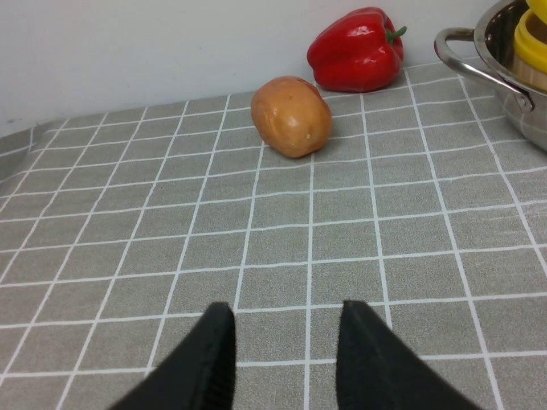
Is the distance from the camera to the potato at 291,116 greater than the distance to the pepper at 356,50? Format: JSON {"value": false}
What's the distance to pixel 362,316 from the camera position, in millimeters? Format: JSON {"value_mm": 106}
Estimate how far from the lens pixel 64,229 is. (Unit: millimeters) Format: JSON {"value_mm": 424}
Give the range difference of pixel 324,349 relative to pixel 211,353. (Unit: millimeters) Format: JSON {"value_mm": 201}
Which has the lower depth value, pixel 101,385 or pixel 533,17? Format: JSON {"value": "pixel 101,385"}
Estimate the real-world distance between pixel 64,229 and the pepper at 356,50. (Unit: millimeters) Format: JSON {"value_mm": 300}
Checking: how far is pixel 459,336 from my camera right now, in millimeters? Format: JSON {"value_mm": 282}
